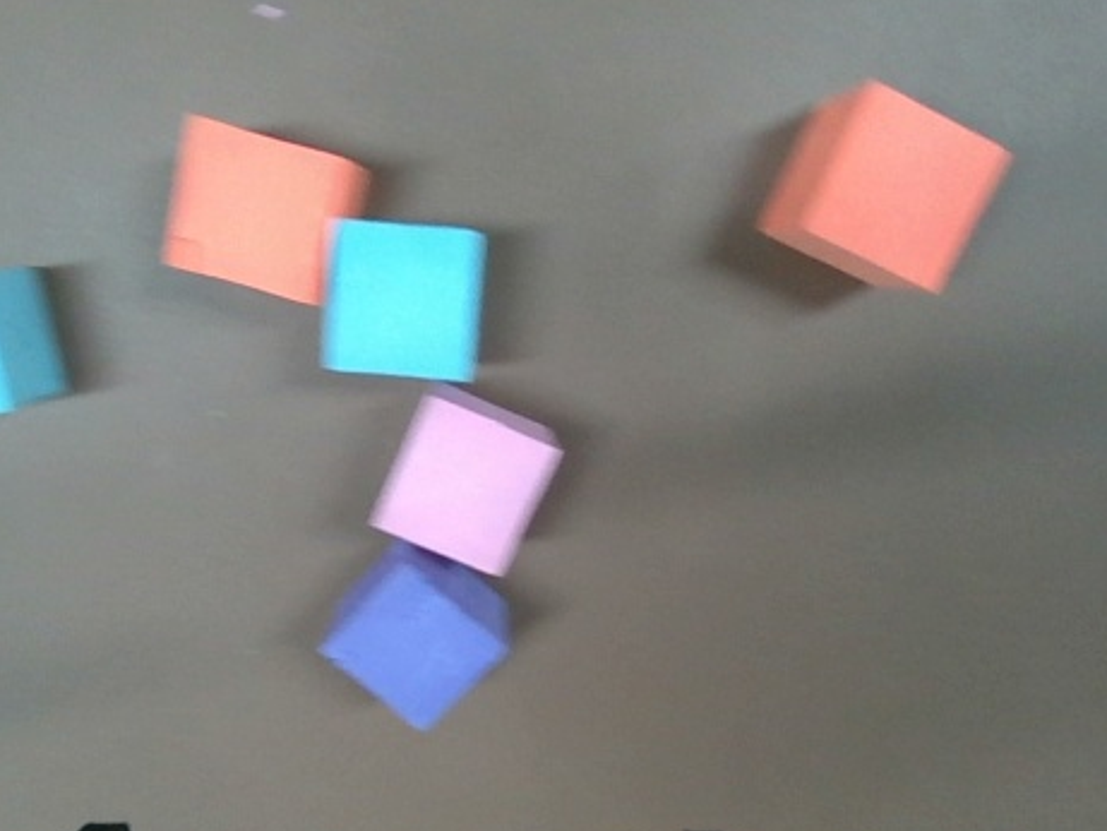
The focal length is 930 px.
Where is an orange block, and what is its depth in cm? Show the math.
Position in the image: (258, 202)
Opposite edges: (173, 187), (328, 231)
Size in pixels = sqrt((328 - 173)**2 + (231 - 187)**2) = 161 px
Physical size ~ 6.4 cm
Depth = focal length * physical size / size in pixels = 930 * 6.4 / 161 = 37.0 cm
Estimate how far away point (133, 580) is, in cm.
48.3
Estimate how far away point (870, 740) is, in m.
0.505
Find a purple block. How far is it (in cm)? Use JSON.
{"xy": [419, 630], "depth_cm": 42.7}
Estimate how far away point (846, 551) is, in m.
0.474
